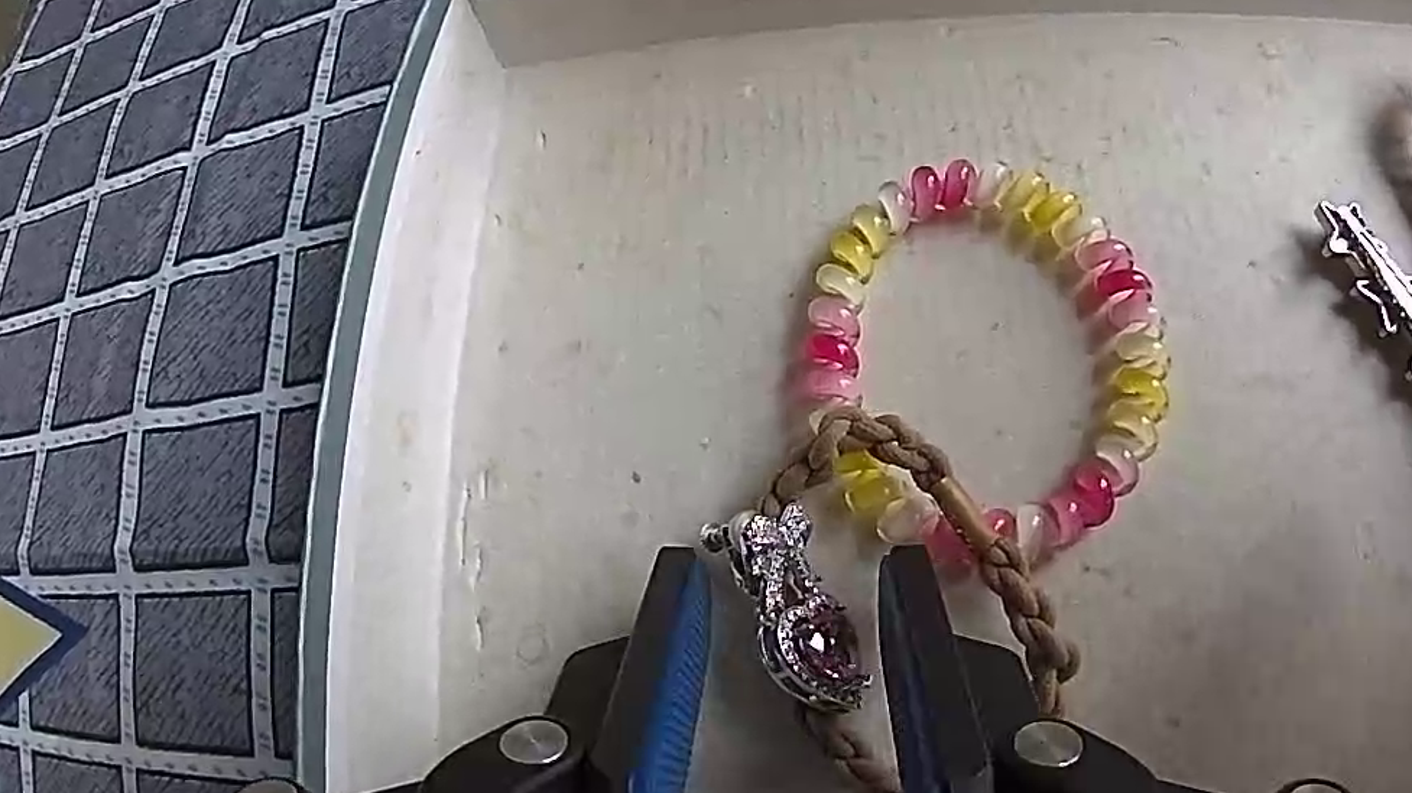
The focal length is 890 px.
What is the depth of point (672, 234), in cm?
16.9
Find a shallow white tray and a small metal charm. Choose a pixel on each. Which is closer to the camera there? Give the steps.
Shallow white tray: pixel (622, 155), depth ≈ 17.9 cm
Small metal charm: pixel (805, 637), depth ≈ 12.7 cm
Compare the depths: 12.7 < 17.9
Closer: small metal charm
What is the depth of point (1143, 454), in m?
0.137
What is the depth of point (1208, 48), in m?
0.176
